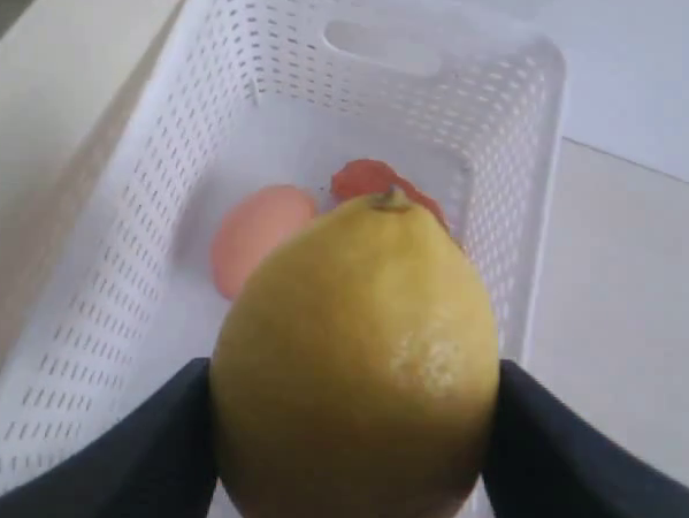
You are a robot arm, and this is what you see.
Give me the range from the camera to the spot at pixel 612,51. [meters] 0.246 meters
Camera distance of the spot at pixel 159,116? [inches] 8.1 inches
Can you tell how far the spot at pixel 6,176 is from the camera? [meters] 0.163 meters
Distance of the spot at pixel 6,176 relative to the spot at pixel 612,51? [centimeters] 23.8 centimeters
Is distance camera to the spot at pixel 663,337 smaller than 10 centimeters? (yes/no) No
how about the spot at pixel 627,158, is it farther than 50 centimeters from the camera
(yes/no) No
